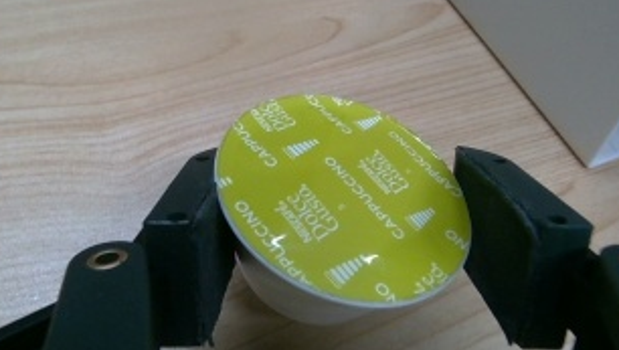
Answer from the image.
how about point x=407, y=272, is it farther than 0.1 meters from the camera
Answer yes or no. no
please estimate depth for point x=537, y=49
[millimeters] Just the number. 160
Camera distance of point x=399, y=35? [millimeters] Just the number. 178
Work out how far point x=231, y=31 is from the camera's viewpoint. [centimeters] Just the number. 17
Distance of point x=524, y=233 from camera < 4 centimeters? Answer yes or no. no
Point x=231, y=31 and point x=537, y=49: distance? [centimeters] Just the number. 11
